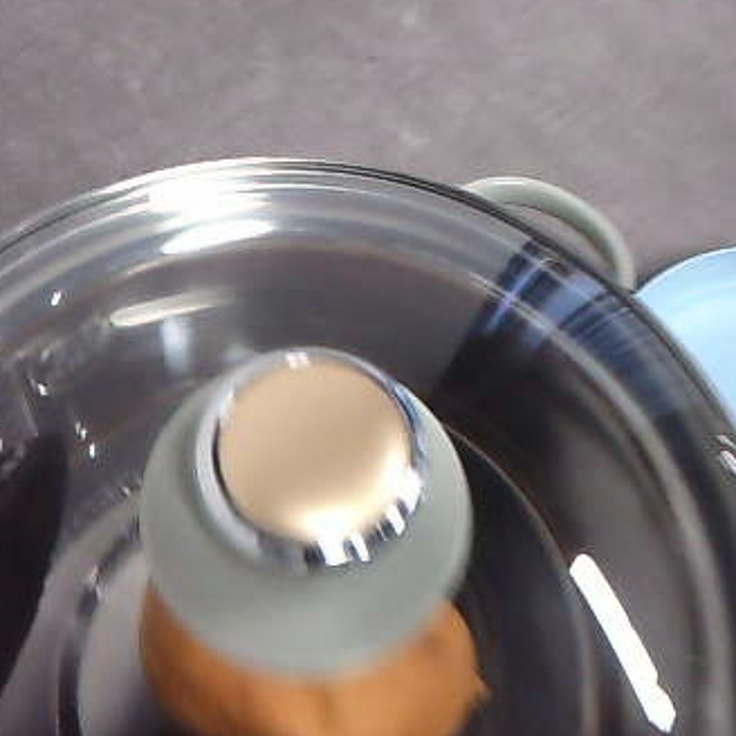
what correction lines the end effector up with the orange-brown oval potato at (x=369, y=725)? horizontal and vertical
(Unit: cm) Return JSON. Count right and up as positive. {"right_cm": -1.3, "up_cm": -13.6}
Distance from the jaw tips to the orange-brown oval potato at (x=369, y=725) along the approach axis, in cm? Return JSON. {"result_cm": 10.1}
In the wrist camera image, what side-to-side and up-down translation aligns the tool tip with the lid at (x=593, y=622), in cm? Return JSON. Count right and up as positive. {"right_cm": 5.3, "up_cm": -14.0}
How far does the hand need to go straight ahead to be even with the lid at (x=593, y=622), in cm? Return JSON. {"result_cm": 14.3}
